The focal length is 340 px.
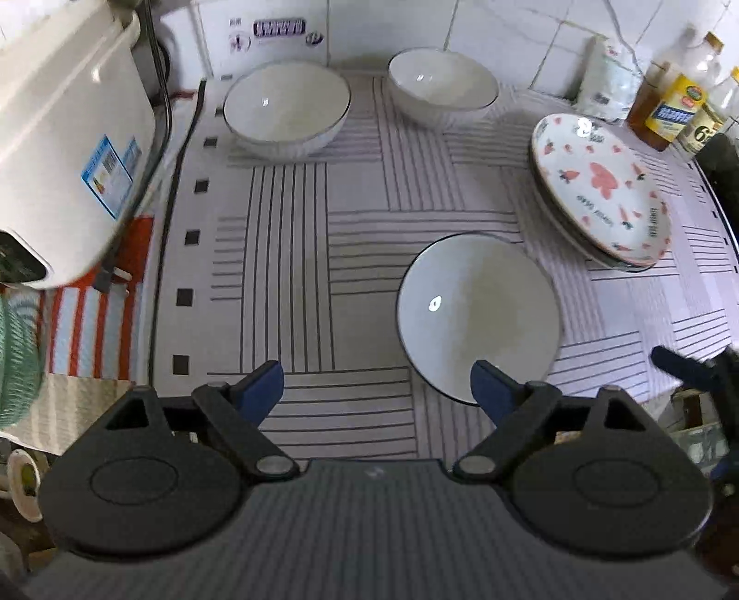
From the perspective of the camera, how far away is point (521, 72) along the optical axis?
38.5 centimetres

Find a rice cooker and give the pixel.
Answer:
[60,153]

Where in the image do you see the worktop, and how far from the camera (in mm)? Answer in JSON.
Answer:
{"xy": [416, 185], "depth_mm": 313}

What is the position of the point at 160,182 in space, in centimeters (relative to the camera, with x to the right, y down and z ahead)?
(-21.6, -10.9, 29.1)

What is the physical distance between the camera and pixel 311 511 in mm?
48

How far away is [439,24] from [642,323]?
0.41 m

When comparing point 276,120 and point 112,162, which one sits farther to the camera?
point 276,120

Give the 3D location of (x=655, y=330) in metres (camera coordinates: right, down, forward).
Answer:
(0.308, 0.045, 0.280)

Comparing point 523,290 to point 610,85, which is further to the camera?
point 610,85

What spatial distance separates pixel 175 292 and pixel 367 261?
0.539 ft

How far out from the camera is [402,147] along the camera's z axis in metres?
0.33

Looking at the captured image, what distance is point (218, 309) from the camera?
0.25 meters

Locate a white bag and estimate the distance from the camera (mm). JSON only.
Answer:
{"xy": [608, 79], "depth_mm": 327}

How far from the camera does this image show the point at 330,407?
0.775 ft

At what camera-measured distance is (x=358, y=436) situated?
230 mm

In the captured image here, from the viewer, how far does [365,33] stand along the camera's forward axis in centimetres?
32.9

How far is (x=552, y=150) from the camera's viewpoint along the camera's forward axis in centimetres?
31.9

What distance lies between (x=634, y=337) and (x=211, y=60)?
57.6cm

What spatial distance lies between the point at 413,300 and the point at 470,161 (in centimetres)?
19.5

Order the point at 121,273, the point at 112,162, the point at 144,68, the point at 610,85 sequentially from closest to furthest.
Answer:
the point at 112,162 < the point at 121,273 < the point at 144,68 < the point at 610,85
